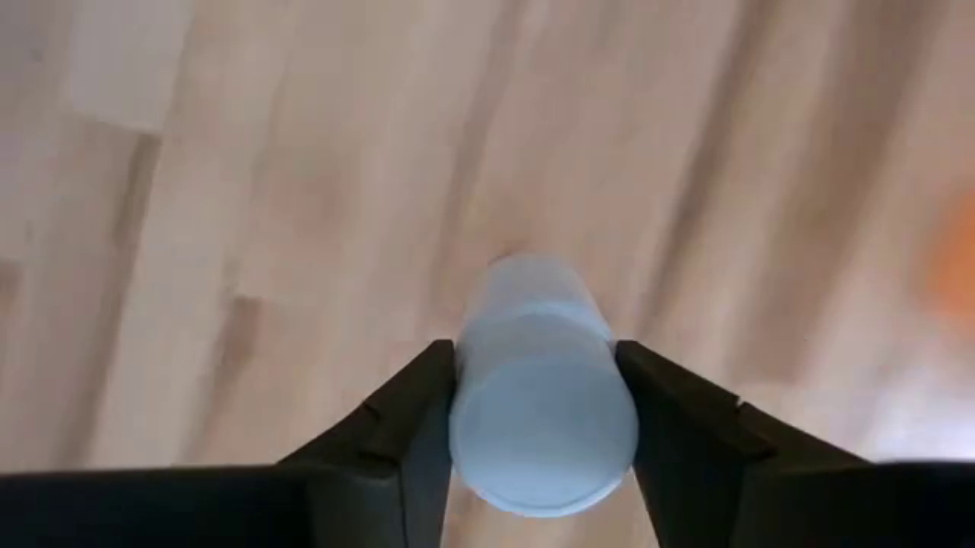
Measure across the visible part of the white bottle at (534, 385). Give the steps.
Physical span ≈ 3.0 cm
Opposite edges: (459, 378), (630, 395)
Apparent span = sqrt((630 - 459)^2 + (395 - 378)^2) = 172 px
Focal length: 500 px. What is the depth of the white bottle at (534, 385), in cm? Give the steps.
Distance from the camera = focal length * physical span / apparent span = 500 * 3.0 / 172 = 8.7 cm
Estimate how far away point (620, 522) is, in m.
0.231
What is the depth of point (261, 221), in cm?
20.9
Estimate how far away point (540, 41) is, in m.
0.209
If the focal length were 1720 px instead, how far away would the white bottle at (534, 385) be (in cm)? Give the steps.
Distance from the camera = focal length * physical span / apparent span = 1720 * 3.0 / 172 = 30.0 cm
